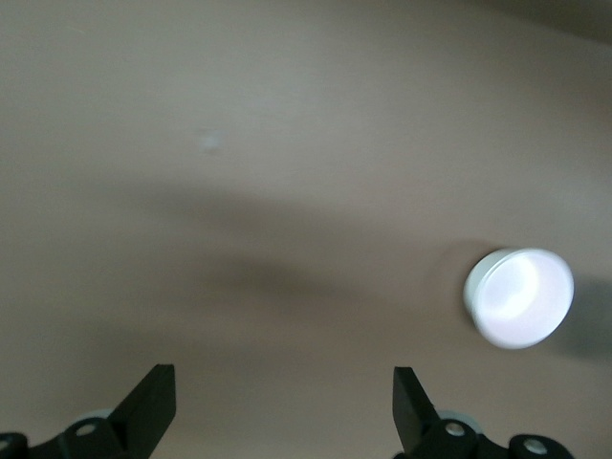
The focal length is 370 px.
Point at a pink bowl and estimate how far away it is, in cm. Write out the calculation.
Pixel: (516, 298)
Edges: (464, 298), (572, 298)
Size in pixels = 572 - 464 = 108 px
True size ≈ 13.1 cm
Distance from the camera = focal length · true size / size in pixels = 370 · 13.1 / 108 = 44.9 cm
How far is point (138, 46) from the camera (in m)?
0.38
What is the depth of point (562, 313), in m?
0.46
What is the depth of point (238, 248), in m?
0.43
